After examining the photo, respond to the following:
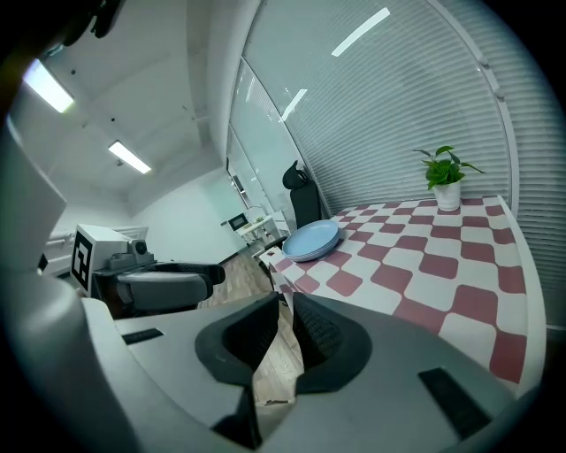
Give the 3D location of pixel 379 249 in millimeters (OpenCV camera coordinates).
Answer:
(276, 70, 336)

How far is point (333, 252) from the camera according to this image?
1.468 ft

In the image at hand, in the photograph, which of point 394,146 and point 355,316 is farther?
point 394,146

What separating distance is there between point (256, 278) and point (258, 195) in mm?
1406

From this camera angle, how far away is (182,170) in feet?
10.480

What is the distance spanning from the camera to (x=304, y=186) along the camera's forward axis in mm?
933

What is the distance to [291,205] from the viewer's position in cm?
151.6

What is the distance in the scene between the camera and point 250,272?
7.761 ft

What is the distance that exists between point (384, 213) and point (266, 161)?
134.5cm

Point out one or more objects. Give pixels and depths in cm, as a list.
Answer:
- narrow slit [285, 331]: 99.9 cm

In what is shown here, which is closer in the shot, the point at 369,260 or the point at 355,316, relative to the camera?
the point at 355,316

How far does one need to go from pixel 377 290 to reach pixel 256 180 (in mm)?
2077

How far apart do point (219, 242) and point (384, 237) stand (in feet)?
12.872

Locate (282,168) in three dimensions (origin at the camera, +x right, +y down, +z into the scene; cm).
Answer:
(-1.9, -57.1, 126.9)

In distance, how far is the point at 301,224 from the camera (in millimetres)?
1188

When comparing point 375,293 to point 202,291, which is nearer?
point 202,291

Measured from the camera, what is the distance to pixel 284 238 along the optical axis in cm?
134.2

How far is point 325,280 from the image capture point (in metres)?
0.344
